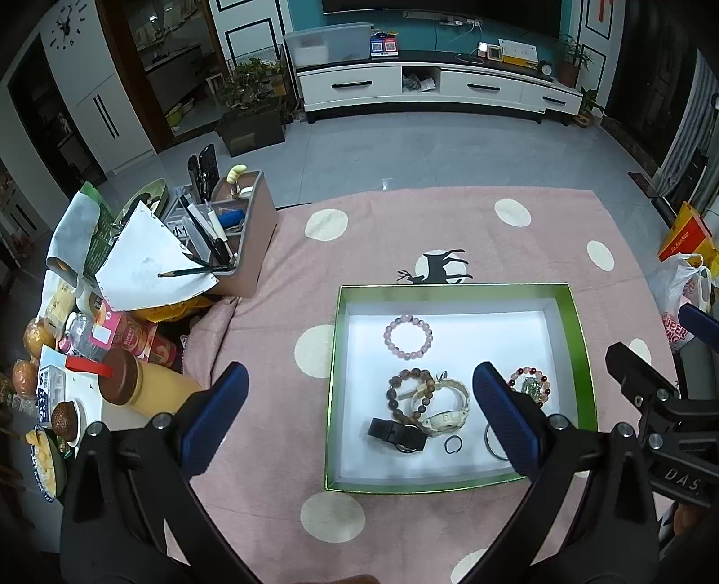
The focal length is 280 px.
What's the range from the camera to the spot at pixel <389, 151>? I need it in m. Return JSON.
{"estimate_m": 1.301}
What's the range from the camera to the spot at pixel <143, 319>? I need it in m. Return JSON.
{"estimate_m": 0.278}
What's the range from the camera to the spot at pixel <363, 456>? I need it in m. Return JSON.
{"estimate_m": 0.260}
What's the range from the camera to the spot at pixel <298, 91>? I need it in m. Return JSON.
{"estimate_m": 1.429}
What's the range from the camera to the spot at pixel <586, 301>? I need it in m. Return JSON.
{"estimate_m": 0.323}
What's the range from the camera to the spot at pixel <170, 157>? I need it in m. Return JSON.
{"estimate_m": 1.668}
